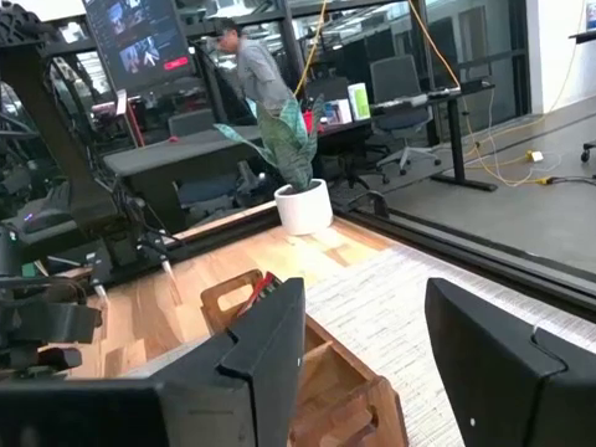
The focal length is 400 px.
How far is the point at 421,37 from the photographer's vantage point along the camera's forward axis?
3.587 meters

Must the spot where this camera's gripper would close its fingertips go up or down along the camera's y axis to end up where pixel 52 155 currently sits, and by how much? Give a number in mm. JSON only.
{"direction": "up", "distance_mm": 114}

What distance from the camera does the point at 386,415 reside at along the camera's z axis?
0.249m

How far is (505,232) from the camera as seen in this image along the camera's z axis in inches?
90.06

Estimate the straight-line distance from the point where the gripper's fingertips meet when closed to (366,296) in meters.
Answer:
0.373

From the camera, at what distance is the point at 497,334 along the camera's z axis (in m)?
0.069

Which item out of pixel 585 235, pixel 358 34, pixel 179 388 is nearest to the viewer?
pixel 179 388

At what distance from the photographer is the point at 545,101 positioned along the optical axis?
4.216m

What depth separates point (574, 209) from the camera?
233.9 centimetres

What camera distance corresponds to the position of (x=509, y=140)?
3.931 m

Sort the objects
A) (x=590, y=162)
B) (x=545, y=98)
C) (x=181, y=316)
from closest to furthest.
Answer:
(x=181, y=316) < (x=590, y=162) < (x=545, y=98)

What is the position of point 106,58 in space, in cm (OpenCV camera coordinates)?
(-59.3, -51.2, 130.8)

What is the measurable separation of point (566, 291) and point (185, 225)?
93.9cm

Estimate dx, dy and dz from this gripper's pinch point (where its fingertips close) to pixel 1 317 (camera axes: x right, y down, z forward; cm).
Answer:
(-26.4, 5.9, 24.6)

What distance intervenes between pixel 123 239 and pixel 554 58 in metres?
4.885

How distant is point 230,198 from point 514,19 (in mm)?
3508

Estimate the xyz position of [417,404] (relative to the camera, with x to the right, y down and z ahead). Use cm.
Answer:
(9.3, 14.0, 30.3)

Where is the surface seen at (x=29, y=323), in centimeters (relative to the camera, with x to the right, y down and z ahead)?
(-22.5, 8.4, 35.8)

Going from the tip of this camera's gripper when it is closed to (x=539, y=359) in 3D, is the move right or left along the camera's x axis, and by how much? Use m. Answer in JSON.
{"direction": "right", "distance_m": 0.017}

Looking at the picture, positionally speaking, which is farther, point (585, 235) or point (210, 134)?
point (585, 235)

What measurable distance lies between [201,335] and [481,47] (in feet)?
14.991

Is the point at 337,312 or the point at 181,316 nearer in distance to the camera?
the point at 337,312

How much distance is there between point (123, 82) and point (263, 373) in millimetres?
1407

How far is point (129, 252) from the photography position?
0.716 m

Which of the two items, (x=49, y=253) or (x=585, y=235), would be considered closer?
(x=49, y=253)

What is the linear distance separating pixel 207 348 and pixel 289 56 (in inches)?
150.43

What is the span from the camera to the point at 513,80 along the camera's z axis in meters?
4.228
